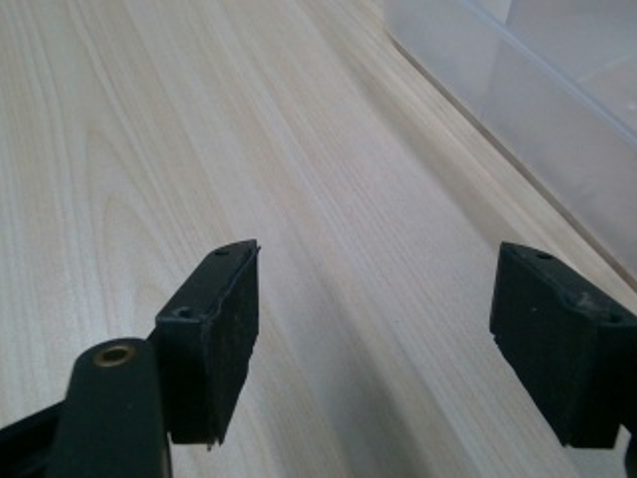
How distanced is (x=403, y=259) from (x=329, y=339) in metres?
0.04

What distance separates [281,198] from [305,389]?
0.240ft

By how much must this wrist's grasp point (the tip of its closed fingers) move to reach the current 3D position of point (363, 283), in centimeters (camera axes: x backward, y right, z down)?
(-4.0, 0.3, 0.9)

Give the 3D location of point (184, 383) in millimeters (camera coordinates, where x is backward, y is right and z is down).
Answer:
(-69, -21, 23)

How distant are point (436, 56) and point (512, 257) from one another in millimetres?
119

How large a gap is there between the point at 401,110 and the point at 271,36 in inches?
3.19

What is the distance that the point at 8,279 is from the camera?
0.532ft

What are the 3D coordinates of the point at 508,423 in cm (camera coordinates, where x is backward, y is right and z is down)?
(-12.8, 5.7, 5.6)

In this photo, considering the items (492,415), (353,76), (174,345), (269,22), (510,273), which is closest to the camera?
(174,345)

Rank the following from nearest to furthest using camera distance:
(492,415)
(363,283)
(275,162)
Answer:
(492,415), (363,283), (275,162)

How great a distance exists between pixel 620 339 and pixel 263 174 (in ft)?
0.46

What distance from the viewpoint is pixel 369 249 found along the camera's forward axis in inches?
6.23

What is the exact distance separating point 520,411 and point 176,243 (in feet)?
0.43

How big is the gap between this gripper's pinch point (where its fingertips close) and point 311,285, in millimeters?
45

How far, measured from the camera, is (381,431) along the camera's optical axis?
0.13m

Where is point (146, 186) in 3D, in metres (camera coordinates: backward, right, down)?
(-0.179, -0.070, -0.022)

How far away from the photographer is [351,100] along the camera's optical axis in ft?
0.64

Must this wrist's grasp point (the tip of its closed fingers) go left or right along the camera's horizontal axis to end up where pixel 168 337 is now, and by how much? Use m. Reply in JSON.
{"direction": "left", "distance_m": 0.036}

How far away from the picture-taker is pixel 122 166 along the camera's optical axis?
0.18 meters

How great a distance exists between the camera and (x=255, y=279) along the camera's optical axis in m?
0.10

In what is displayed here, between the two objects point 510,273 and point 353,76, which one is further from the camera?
point 353,76

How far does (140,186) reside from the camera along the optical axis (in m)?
0.18

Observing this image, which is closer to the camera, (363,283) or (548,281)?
(548,281)

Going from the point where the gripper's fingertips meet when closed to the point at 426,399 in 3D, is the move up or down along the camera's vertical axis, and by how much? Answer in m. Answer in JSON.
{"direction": "down", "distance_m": 0.043}

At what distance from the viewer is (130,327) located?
15.0cm

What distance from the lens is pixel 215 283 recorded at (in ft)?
0.26

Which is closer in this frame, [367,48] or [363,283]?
[363,283]
